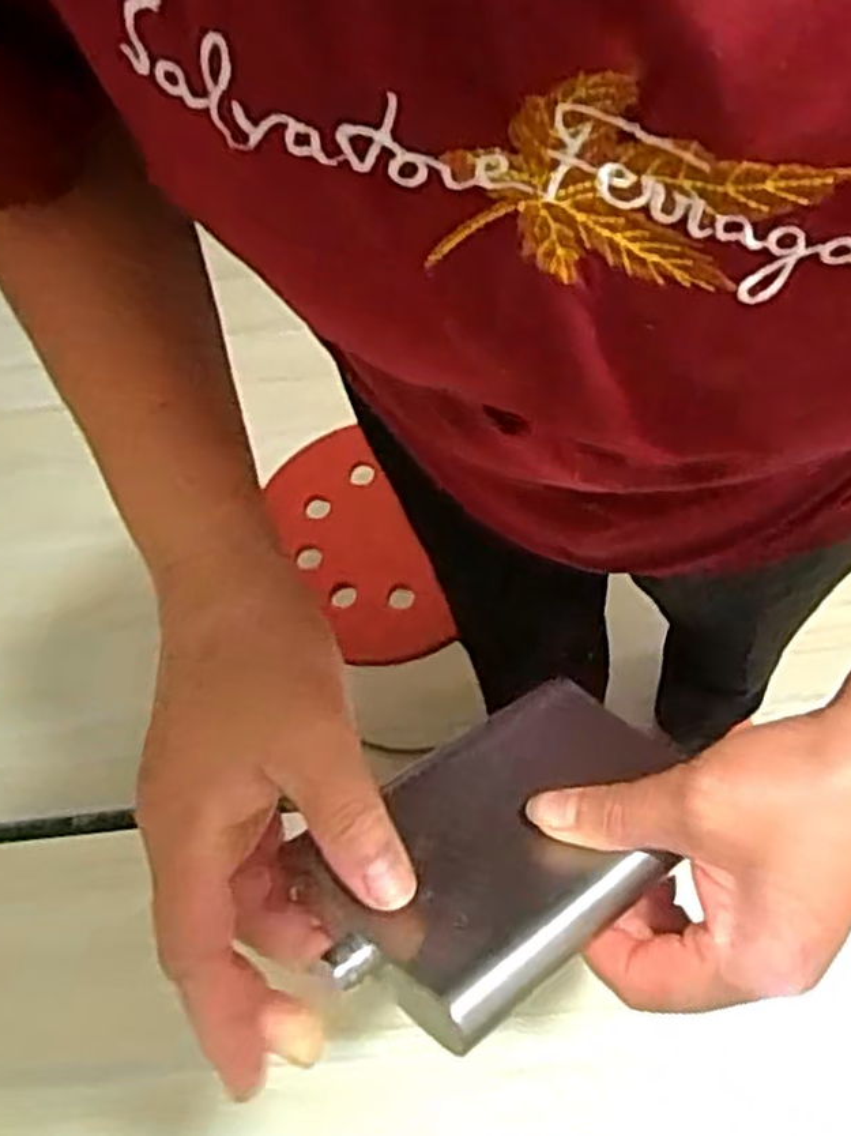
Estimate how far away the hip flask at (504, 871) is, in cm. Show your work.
Opposite edges: (338, 958), (614, 712)
Physical span ≈ 12.1 cm
Apparent span = √((614 - 338)² + (958 - 712)²) = 370 px
Focal length ≈ 960 px
Distance = focal length · physical span / apparent span = 960 · 12.1 / 370 = 31.4 cm
